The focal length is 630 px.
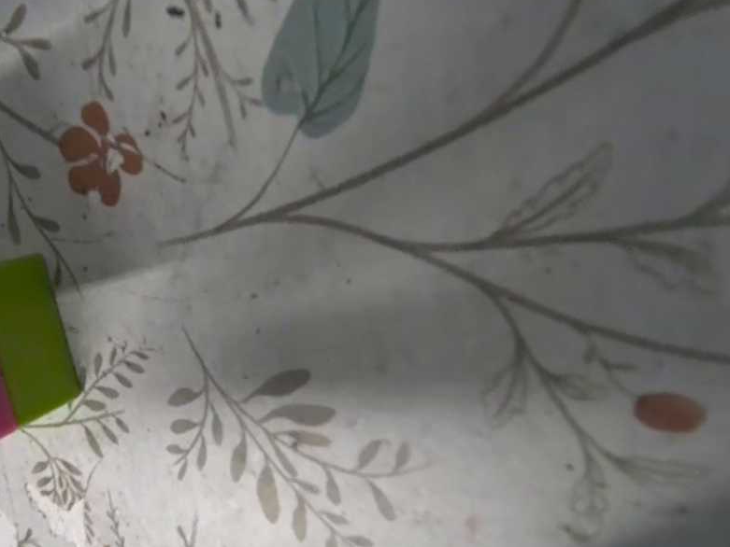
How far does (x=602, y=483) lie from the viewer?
0.338ft

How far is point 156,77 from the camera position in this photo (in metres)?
0.11

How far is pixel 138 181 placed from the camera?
11.7cm

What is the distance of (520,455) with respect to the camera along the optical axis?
10.6 centimetres

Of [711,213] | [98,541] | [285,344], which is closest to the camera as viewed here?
[711,213]

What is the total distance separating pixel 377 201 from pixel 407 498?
0.05m

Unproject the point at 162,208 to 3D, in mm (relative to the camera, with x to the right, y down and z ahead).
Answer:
(-39, -12, 117)

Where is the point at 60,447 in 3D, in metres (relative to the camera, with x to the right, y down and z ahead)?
(-0.073, 0.039, 0.136)

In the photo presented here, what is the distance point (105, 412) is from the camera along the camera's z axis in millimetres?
130

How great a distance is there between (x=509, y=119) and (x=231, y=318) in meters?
0.06

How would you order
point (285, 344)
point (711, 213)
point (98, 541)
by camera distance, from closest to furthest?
point (711, 213) < point (285, 344) < point (98, 541)

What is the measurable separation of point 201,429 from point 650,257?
82 mm

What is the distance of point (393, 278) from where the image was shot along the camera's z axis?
0.350 ft

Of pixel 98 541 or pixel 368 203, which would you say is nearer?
pixel 368 203

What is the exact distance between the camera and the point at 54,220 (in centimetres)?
12.5

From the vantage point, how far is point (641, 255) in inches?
3.81

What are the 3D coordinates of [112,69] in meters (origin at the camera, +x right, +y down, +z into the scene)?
(-0.048, -0.036, 0.115)

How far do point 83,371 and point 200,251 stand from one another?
42 mm

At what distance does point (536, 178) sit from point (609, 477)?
0.04 meters

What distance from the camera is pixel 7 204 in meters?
0.13

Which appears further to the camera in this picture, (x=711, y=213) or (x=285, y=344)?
(x=285, y=344)
